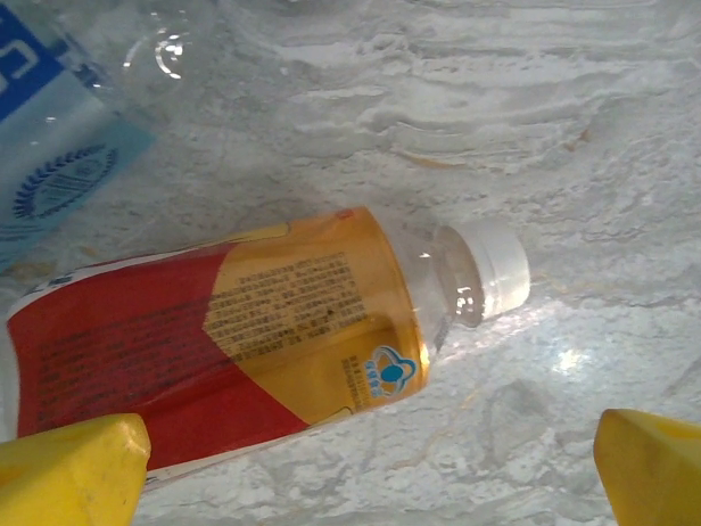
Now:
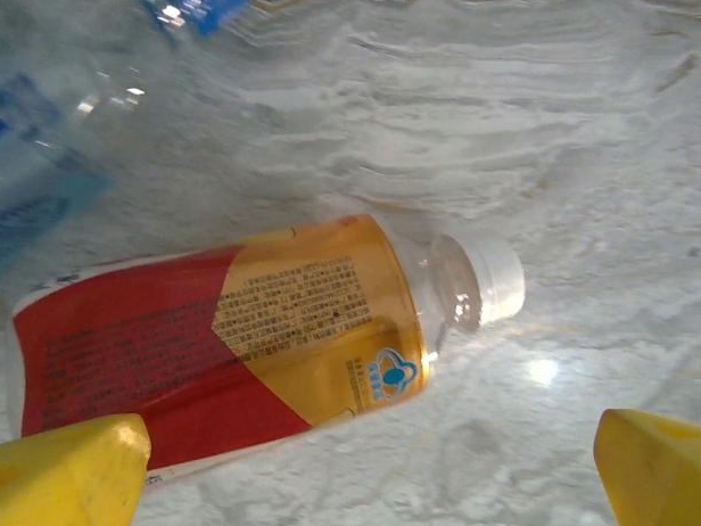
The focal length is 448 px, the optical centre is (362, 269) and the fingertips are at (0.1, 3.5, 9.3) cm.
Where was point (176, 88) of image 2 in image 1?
[215, 46]
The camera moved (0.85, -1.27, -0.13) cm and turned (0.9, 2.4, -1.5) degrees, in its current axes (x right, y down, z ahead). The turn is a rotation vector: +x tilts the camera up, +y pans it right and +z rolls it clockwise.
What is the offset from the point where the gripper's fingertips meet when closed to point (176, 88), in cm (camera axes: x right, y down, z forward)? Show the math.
Match in image 1: (215, 46)
Lens distortion: small
Corrected for the turn = (215, 46) rotated by (-0.9, -2.4, 1.5) degrees = (201, 48)
Parallax in y = 48 - 88 = -40 px
Pixels from centre = 48 - 269 = -221 px
Depth = (focal length * move down - pixels from centre * move ahead) / parallax = (448 * (-1.27) - (-221) * (-0.13)) / (-40) = (-568.96 - 28.73) / (-40) = -597.69 / (-40) = 14.9 cm
Right of the camera = (x - centre x) * depth / focal length = (176 - 362) * 14.9 / 448 = -6.2 cm
Down from the camera = (y - centre y) * depth / focal length = (88 - 269) * 14.9 / 448 = -6.0 cm
From the fingertips = (right, down, depth) - fingertips = (-6.2, -6.0, 14.9) - (0.1, 3.5, 9.3) = (-6.3, -9.5, 5.6) cm
Between the fingers? no
